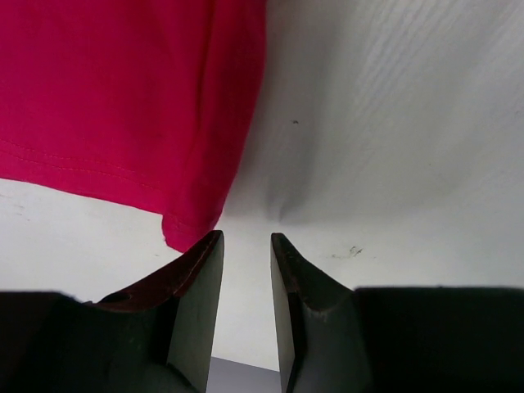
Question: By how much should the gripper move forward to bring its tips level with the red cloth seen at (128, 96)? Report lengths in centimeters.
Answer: That'd be 1.4 centimeters.

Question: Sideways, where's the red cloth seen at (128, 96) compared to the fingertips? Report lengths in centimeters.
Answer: 3.9 centimeters to the left, approximately.

